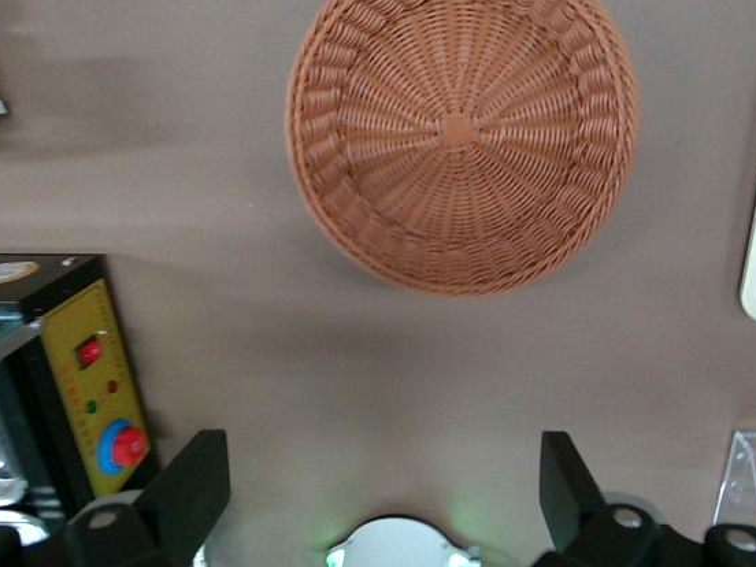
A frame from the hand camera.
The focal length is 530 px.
Distance from the claw tips to the round reddish-brown wicker basket at 460,110 is estimated at 0.37 metres.
